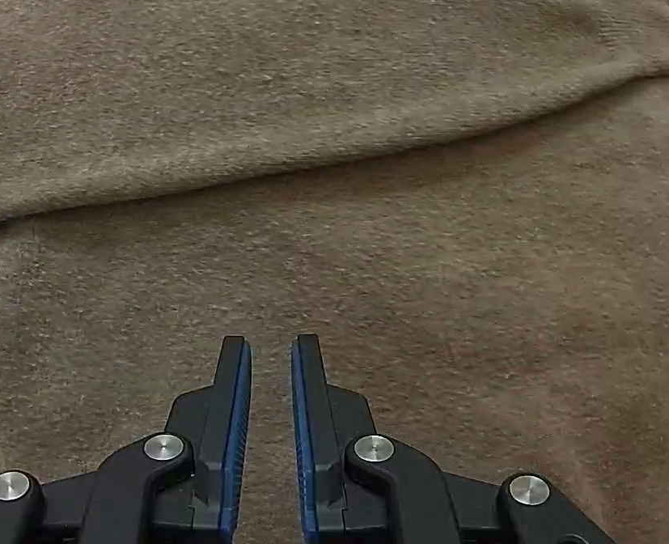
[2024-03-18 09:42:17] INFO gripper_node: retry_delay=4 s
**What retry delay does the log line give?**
4 s

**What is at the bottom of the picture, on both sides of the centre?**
My gripper's two jaws

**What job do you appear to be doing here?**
Probably handling or folding a garment

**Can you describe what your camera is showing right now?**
Soft brown knit-looking fabric fills the view, with a folded edge running across the upper part. At the bottom are the two black jaws of my gripper, which have blue inner pads and round silver fasteners. The jaws are slightly apart with nothing between them but the fabric behind.

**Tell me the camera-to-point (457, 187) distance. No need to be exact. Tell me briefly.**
178 mm from the camera.

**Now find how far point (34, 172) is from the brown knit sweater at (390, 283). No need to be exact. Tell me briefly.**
approx 132 mm

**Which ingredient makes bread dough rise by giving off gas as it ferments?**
Yeast

